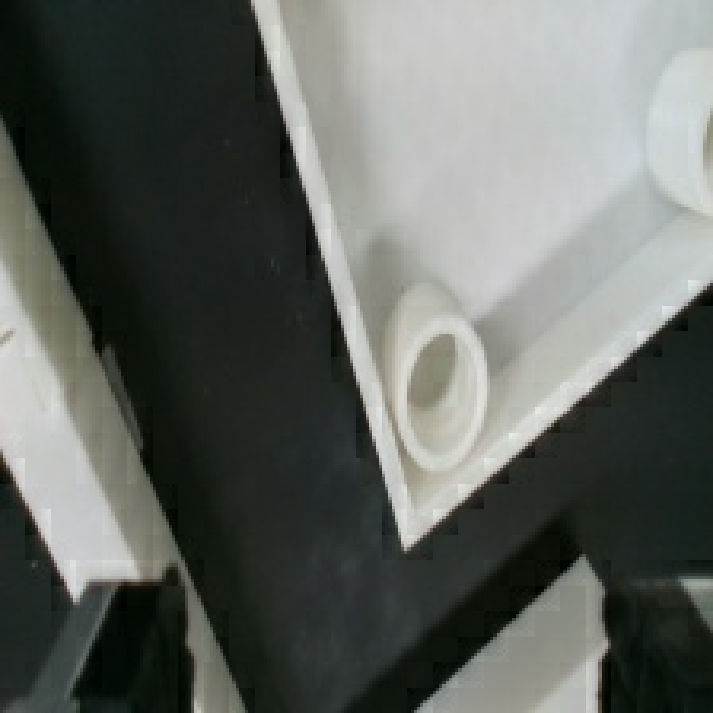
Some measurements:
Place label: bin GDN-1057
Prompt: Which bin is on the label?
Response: The label says bin GDN-1057.

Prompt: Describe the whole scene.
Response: A shallow white tray with raised edges rests on a dark surface, with one white ring-shaped piece in its corner and another partly cut off at the right edge. Other white pieces lie at the left and bottom of the view. Two dark gripper fingers show in the lower corners.

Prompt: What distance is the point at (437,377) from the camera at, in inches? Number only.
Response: 7.6

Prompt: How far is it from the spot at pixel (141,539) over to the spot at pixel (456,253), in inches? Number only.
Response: 4.9

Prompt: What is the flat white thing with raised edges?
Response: A shallow tray

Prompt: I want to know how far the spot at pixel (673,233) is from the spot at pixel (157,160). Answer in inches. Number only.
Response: 7.6

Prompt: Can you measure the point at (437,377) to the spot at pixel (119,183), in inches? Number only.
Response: 4.6

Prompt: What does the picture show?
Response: A white tray with short white tube-like rings in it sits on a dark surface, with dark gripper fingers at the bottom edge.

